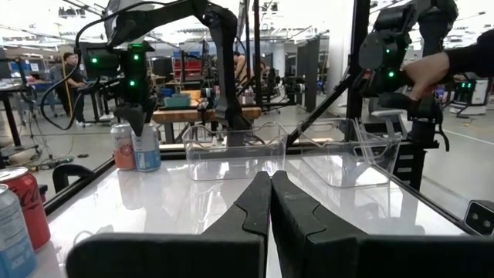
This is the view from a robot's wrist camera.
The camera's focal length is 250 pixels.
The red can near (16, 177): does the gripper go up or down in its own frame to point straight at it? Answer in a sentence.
Move down.
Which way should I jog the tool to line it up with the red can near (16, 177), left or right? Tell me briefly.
My answer: left.
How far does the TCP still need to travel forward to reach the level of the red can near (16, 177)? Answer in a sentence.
That'd be 0.212 metres.
